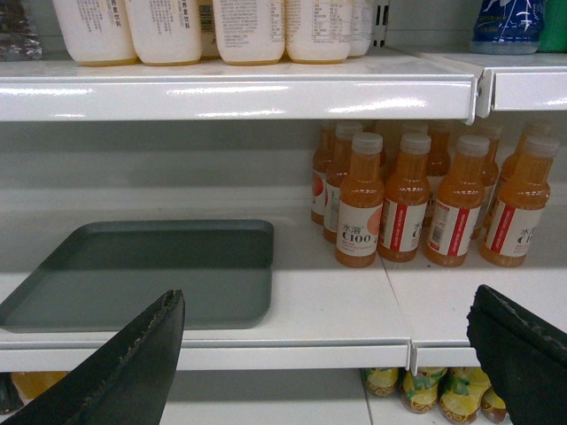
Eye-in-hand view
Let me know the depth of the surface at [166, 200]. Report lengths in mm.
I'd estimate 694 mm.
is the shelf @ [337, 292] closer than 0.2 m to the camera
No
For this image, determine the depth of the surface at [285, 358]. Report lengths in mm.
411 mm or so.
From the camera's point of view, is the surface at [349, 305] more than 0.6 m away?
No
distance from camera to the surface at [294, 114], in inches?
The camera is 10.5 in from the surface at [294, 114].
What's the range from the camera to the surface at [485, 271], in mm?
The surface at [485, 271] sits about 535 mm away.
